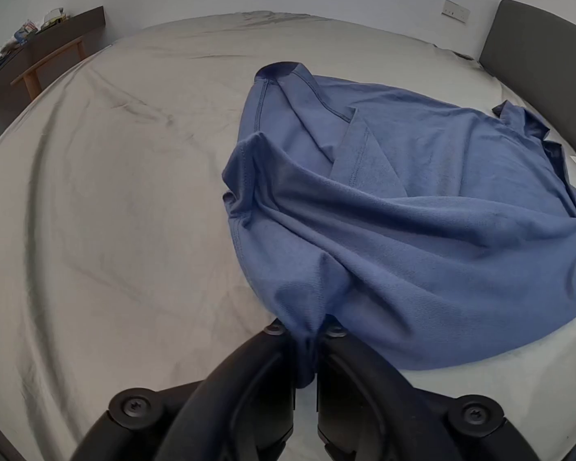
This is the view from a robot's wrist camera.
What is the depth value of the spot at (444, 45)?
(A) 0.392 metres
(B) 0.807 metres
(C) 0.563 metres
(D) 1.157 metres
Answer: B
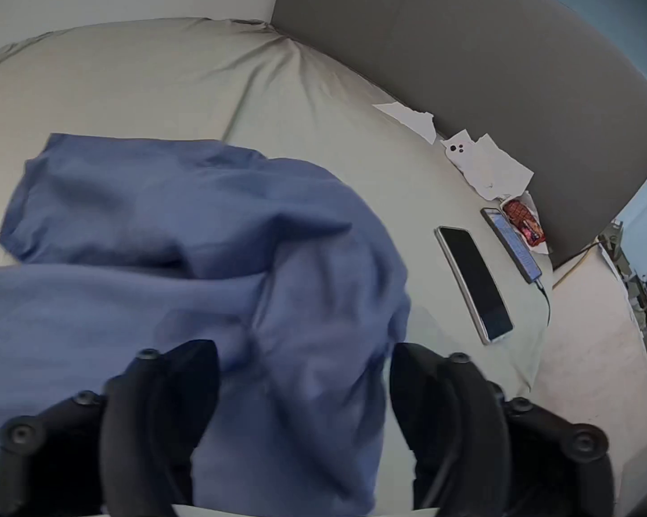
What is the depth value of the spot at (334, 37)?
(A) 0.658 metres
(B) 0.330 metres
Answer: A
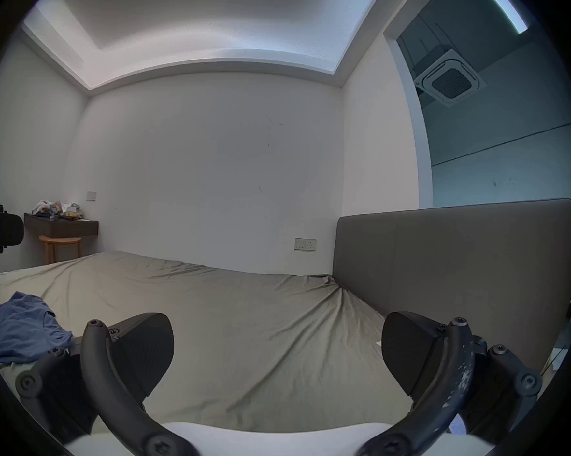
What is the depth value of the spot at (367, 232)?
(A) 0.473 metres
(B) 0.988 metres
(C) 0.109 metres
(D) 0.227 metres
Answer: B
